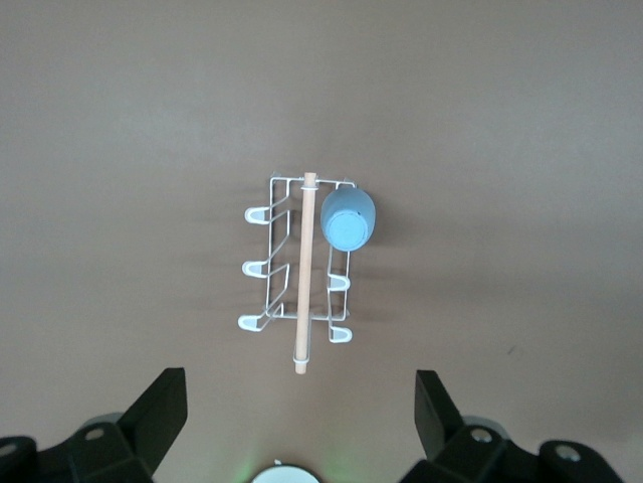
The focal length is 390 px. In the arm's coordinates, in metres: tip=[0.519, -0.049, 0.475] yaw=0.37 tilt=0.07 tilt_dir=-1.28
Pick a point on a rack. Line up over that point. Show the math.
Rack: at (255, 271)
Where the gripper would land: (320, 238)
Error right in the image ≈ -0.078 m
Error up in the image ≈ -0.019 m
Image right, in the arm's axes = (cos(yaw), sin(yaw)) = (cos(0.37), sin(0.37)) = (0.932, 0.362)
Image up, in the arm's axes = (-sin(yaw), cos(yaw)) = (-0.362, 0.932)
Move = error right × image right + error up × image up = -0.078 × (0.932, 0.362) + (-0.019) × (-0.362, 0.932) = (-0.066, -0.046) m
Goal = tip + move = (0.519, -0.049) + (-0.066, -0.046) = (0.453, -0.095) m
Distance to move = √((-0.066)² + (-0.046)²) = 0.080 m
Lined up before moving (within 0.02 m)? 0.080 ≥ 0.02, so no
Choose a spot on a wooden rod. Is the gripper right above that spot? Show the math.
Wooden rod: at (308, 186)
Where the gripper would land: (320, 238)
Error right in the image ≈ -0.007 m
Error up in the image ≈ 0.085 m
Image right, in the arm's axes = (cos(yaw), sin(yaw)) = (cos(0.37), sin(0.37)) = (0.932, 0.362)
Image up, in the arm's axes = (-sin(yaw), cos(yaw)) = (-0.362, 0.932)
Move = error right × image right + error up × image up = -0.007 × (0.932, 0.362) + 0.085 × (-0.362, 0.932) = (-0.037, 0.077) m
Goal = tip + move = (0.519, -0.049) + (-0.037, 0.077) = (0.482, 0.028) m
Distance to move = √((-0.037)² + 0.077²) = 0.085 m
Lined up (within 0.02 m)? 0.085 ≥ 0.02, so no
